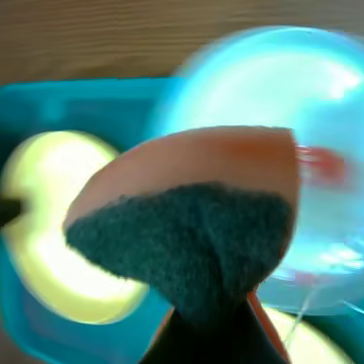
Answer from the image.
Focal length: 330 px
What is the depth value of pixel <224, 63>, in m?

0.23

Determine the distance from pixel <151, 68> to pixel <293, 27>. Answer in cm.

12

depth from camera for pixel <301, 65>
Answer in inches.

8

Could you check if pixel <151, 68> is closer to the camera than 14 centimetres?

no

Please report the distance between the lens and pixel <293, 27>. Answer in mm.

215

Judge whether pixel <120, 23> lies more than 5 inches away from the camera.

yes

